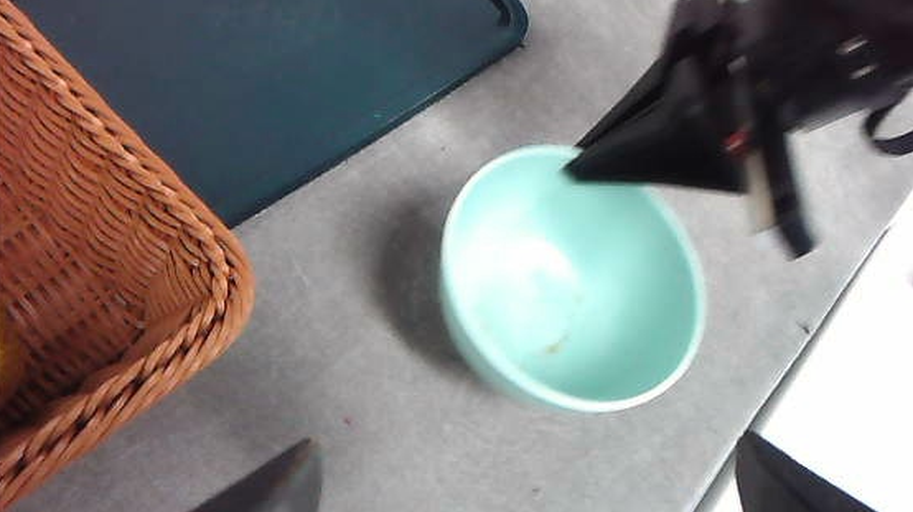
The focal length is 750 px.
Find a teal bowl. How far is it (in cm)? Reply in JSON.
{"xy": [569, 287], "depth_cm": 39.4}
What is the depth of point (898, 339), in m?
0.485
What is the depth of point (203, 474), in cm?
30.2
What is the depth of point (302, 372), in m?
0.334
